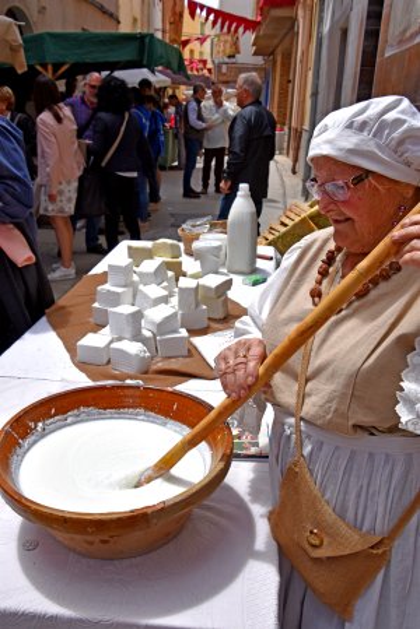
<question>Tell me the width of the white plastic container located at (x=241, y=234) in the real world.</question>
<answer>0.09 metres</answer>
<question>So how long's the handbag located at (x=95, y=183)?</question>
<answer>0.57 metres</answer>
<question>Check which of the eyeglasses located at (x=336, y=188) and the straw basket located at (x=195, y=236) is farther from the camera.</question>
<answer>The straw basket</answer>
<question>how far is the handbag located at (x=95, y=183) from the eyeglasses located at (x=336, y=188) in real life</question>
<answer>2.89 metres</answer>
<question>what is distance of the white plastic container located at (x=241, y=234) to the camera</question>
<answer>2.63 metres</answer>
